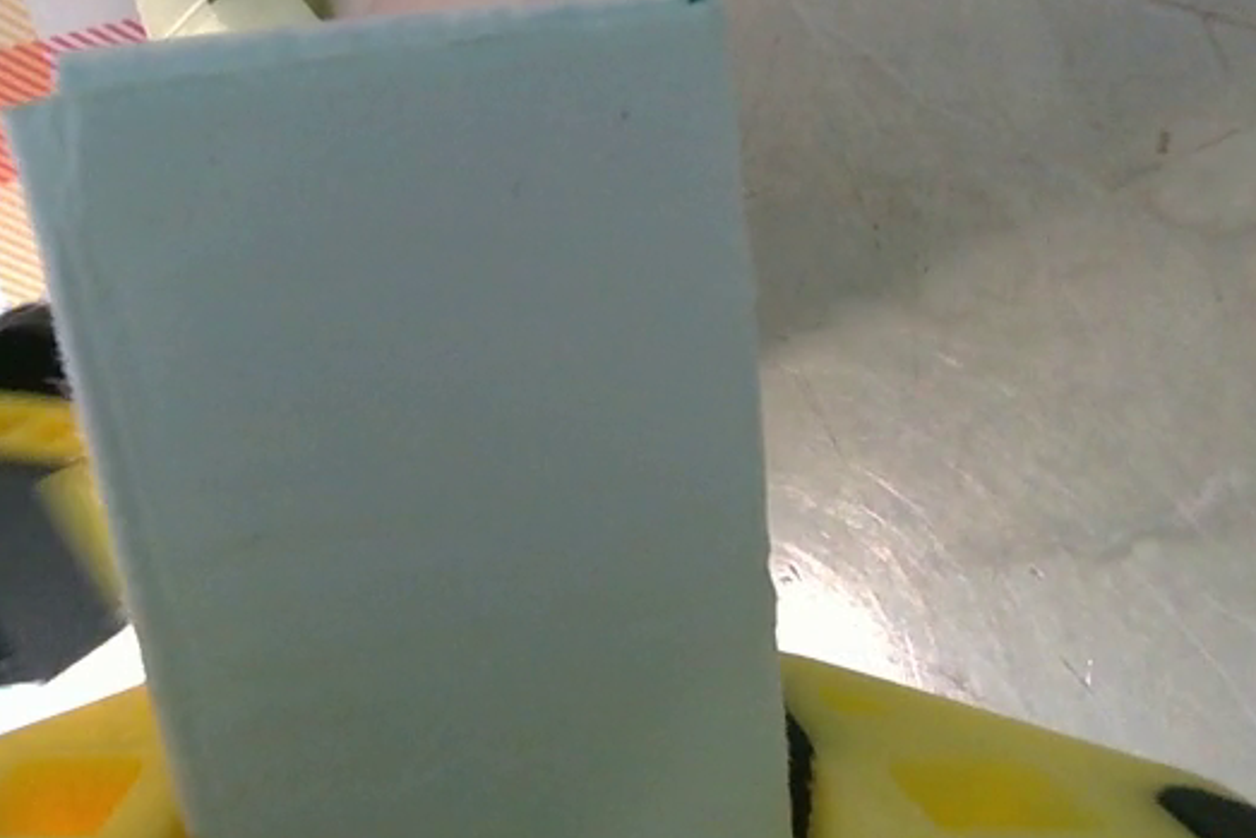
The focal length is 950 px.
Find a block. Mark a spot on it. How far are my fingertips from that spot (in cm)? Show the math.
Where the fingertips would meet: at (515, 700), depth ≈ 9.3 cm
Block: at (402, 282), depth ≈ 5.9 cm
Forward = object depth - fingertip depth = 5.9 - 9.3 = -3.4 cm
Right of the fingertips ≈ -0.8 cm
Down from the fingertips ≈ -3.9 cm
Straight-line distance = sqrt(forward^2 + right^2 + down^2) = sqrt((-3.4)^2 + (-0.8)^2 + (-3.9)^2) = 5.2 cm
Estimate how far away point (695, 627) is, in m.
0.066
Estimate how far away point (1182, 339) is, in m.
0.093
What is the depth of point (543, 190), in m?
0.060
